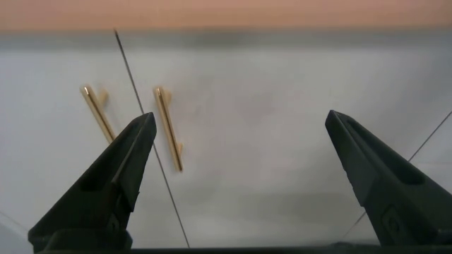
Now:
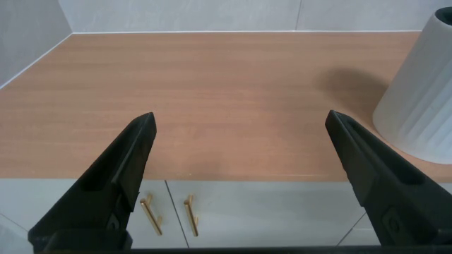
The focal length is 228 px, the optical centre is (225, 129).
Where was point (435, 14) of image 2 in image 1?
out of view
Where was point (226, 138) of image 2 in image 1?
out of view
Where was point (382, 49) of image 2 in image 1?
out of view
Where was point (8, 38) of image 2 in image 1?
out of view
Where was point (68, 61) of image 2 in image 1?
out of view
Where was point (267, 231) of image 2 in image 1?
[286, 169]
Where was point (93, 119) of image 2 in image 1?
out of view
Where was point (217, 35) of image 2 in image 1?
out of view
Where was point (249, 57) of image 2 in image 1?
out of view
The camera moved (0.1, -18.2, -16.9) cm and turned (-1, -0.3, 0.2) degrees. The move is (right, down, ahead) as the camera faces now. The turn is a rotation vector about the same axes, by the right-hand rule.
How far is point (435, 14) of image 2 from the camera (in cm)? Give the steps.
In image 1: out of view, so can't triangulate
Estimated depth: about 32.4 cm
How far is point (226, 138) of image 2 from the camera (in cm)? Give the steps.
In image 1: out of view, so can't triangulate
Estimated depth: about 40.7 cm
